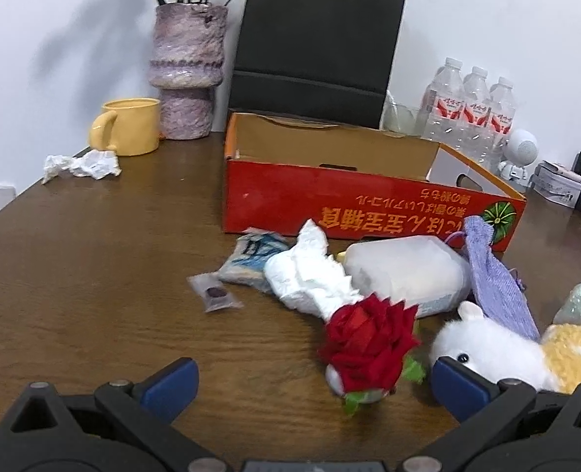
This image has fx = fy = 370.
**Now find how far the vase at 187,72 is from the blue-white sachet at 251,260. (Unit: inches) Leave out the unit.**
16.2

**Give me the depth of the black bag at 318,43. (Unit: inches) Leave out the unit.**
20.9

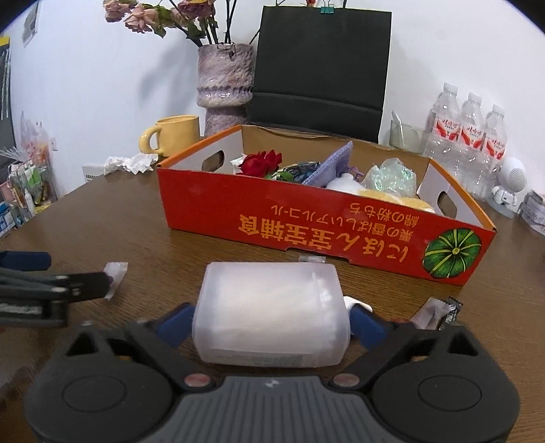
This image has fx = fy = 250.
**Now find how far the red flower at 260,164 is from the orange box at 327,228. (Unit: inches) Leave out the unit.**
4.0

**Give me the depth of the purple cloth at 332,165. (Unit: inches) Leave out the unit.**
9.9

